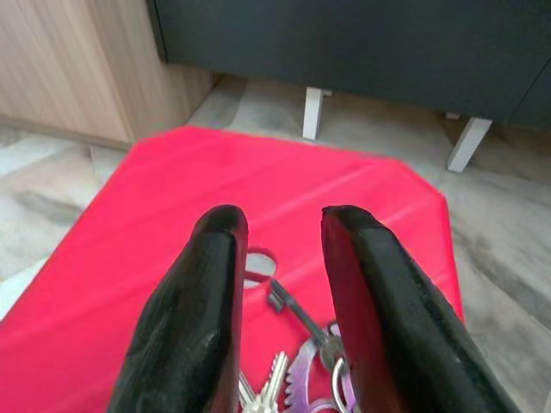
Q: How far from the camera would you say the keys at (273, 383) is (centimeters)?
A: roughly 17 centimeters
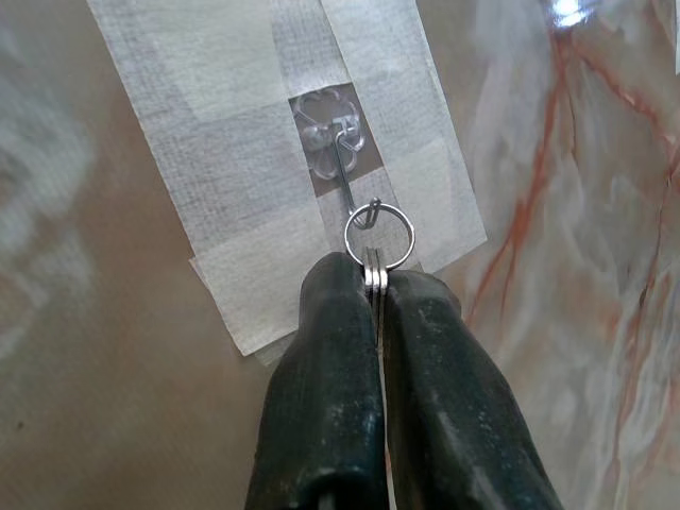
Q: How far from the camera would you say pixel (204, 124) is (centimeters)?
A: roughly 10 centimeters
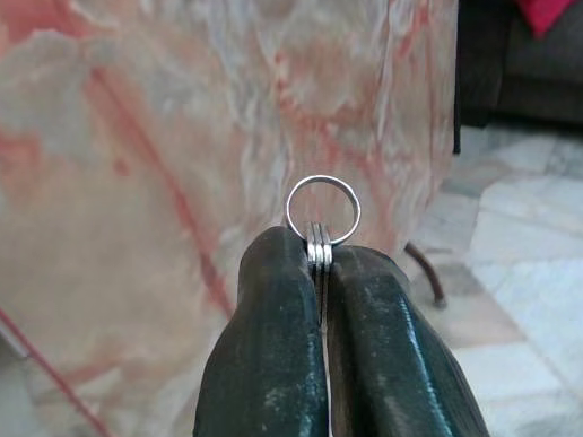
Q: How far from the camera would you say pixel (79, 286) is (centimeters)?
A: roughly 29 centimeters
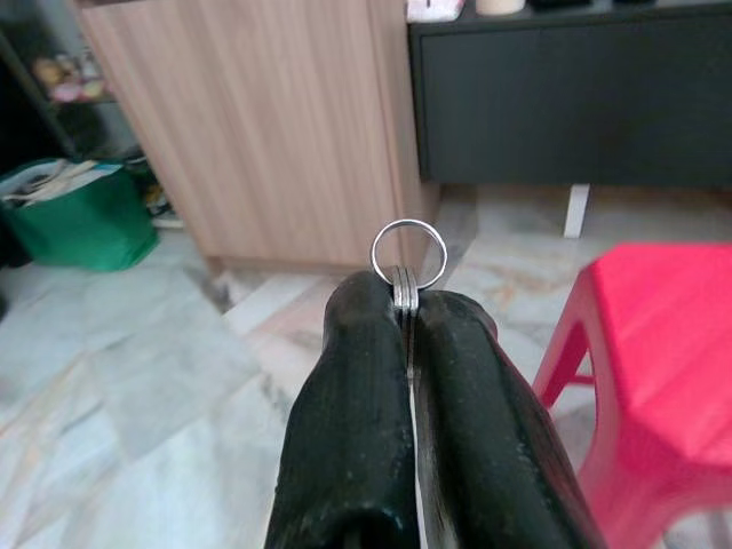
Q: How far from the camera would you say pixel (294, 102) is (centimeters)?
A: roughly 87 centimeters
